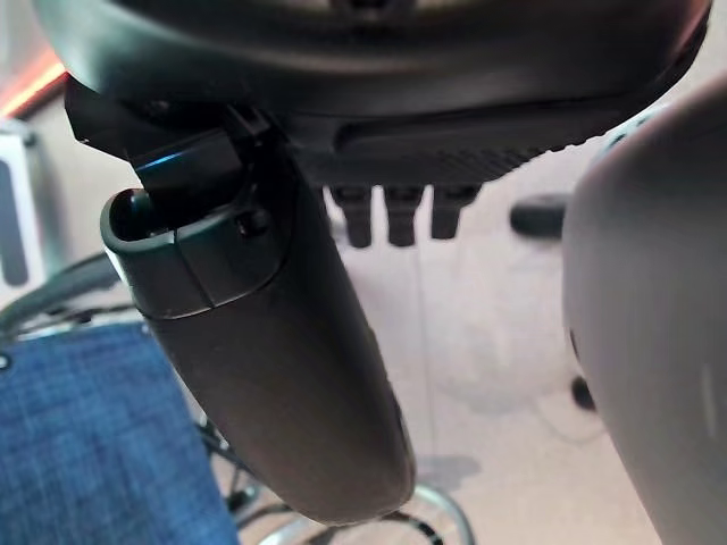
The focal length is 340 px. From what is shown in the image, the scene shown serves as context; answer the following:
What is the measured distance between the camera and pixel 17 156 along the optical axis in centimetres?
73.6

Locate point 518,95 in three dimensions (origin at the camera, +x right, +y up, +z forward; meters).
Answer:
(0.023, 0.028, 0.051)

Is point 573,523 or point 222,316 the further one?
point 573,523

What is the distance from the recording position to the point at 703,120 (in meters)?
0.146

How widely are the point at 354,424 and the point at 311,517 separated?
30 millimetres

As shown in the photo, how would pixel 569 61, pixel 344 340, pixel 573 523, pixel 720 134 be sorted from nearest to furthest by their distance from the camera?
pixel 569 61 → pixel 344 340 → pixel 720 134 → pixel 573 523

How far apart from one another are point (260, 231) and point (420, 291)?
590mm

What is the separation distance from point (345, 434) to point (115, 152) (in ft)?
0.219

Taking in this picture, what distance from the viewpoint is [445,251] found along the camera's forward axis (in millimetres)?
611

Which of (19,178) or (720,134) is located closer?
(720,134)

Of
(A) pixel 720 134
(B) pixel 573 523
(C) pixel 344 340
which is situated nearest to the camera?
(C) pixel 344 340

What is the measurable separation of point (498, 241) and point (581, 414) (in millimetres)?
320

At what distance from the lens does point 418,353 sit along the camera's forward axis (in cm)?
64.6

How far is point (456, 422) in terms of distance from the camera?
638 millimetres

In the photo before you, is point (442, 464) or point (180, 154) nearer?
point (180, 154)

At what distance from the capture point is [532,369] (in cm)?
59.1

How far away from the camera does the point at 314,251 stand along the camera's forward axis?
2.45 inches

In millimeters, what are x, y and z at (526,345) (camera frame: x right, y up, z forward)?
(281, -104, 590)

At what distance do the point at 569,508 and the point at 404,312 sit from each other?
1.422ft

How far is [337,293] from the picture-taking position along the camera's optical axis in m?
0.067

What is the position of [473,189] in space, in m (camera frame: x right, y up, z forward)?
(0.037, 0.033, 0.116)

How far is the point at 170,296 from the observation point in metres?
0.056

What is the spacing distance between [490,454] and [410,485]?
2.071ft
